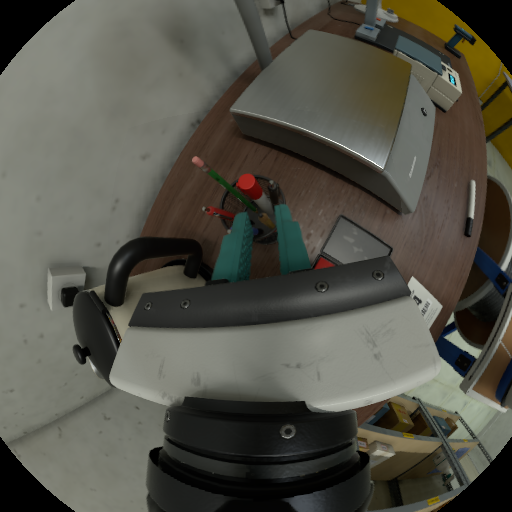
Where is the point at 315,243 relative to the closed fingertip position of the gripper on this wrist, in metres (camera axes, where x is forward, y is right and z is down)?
(0.143, 0.089, 0.010)

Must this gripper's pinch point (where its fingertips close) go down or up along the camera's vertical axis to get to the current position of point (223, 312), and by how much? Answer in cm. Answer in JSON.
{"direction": "down", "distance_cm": 4.9}

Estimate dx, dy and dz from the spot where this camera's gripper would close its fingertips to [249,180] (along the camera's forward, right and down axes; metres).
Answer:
(0.026, -0.012, -0.045)

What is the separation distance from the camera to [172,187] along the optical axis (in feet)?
1.182

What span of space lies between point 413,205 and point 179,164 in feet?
1.477

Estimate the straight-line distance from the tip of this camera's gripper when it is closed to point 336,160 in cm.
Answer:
17.6

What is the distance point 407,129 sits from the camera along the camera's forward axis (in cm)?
17.5

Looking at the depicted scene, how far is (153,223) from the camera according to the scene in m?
0.373

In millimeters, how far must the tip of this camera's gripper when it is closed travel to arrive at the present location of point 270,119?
160

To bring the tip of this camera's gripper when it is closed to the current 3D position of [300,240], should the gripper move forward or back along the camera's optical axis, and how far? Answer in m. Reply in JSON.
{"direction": "back", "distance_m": 0.049}

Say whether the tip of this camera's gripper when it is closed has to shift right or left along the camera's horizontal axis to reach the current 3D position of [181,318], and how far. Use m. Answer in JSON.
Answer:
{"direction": "left", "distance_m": 0.033}

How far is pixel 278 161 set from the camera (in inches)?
12.01

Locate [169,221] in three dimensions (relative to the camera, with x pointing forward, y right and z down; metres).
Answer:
(0.361, -0.180, -0.072)

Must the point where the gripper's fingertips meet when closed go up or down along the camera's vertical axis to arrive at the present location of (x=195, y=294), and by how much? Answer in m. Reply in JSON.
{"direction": "down", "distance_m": 0.045}

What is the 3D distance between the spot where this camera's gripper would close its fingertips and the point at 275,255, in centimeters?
16.4

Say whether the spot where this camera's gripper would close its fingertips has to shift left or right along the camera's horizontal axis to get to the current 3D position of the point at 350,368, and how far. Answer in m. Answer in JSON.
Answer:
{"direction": "right", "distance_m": 0.017}

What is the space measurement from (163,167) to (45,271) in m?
0.340

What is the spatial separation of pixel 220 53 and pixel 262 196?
1.328ft

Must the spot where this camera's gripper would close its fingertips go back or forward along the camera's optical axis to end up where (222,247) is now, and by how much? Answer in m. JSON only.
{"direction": "back", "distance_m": 0.035}

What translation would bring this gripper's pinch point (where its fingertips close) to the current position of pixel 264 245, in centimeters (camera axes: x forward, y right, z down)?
(16.3, 0.8, 1.2)
